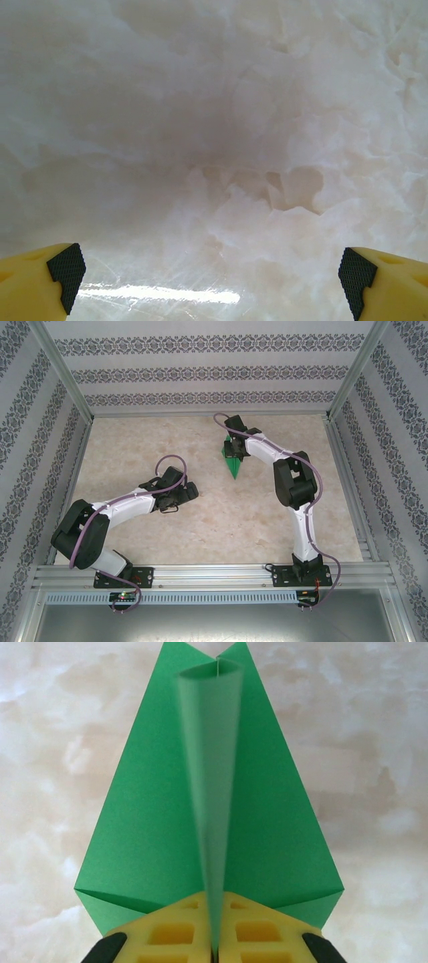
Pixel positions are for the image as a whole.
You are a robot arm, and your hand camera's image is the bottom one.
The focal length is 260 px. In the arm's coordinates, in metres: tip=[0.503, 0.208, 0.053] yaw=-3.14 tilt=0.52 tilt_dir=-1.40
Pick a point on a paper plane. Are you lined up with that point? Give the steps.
Paper plane: at (273, 823)
Going straight down, the gripper lands at: (222, 881)
Gap right in the image ≈ 0.020 m
Gap up in the image ≈ 0.029 m
Image right, in the arm's axes = (cos(yaw), sin(yaw)) = (cos(-3.14), sin(-3.14)) = (-1.000, -0.002)
Image up, in the arm's axes = (-sin(yaw), cos(yaw)) = (0.002, -1.000)
Move = gap right × image right + gap up × image up = 0.020 × (-1.000, -0.002) + 0.029 × (0.002, -1.000) = (-0.020, -0.029) m
Goal = tip + move = (0.503, 0.208) + (-0.020, -0.029) = (0.483, 0.179) m
Length of the move = √((-0.020)² + (-0.029)²) = 0.035 m
Lined up (within 0.02 m)? 0.035 ≥ 0.02, so no
